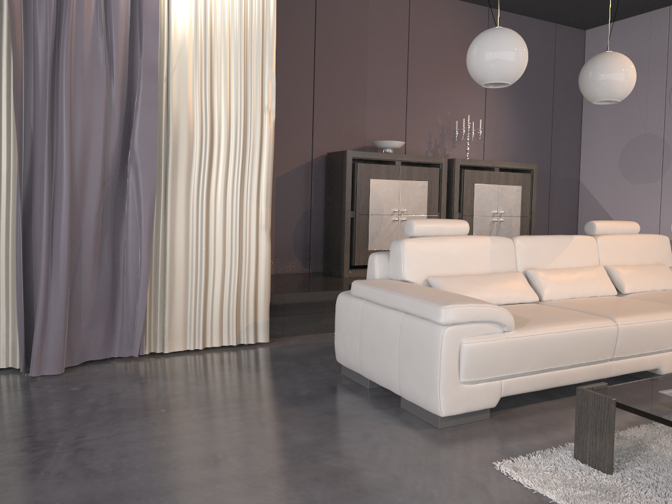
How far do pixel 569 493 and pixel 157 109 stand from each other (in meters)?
2.68

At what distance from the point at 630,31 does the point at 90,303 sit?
599 centimetres

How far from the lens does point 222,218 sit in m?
3.61

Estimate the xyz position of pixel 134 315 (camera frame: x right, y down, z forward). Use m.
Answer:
(-1.13, 0.52, 3.26)

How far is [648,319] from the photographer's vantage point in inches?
118

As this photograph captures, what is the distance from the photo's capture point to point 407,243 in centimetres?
311

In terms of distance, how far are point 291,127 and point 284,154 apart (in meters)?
0.24

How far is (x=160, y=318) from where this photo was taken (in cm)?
346

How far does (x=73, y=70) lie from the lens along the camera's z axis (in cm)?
303

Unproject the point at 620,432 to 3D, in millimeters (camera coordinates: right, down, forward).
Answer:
(1185, 873, 2422)

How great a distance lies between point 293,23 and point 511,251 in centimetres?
284

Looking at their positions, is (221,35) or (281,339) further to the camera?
(281,339)

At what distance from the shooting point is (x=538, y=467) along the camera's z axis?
81.7 inches

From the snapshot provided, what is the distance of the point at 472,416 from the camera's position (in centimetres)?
252

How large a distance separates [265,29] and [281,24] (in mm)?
1349

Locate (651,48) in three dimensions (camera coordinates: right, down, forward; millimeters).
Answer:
(3275, -1811, 6036)

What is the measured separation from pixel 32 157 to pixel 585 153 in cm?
583

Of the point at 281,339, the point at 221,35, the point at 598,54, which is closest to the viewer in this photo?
the point at 598,54

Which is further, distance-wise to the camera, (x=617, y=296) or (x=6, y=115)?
(x=617, y=296)

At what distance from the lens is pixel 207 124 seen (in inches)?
139

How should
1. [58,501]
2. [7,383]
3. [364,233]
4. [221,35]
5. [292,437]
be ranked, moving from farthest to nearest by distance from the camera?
[364,233] > [221,35] > [7,383] > [292,437] > [58,501]

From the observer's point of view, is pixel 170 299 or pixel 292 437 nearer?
pixel 292 437

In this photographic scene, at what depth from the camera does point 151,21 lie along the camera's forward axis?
3.21 m
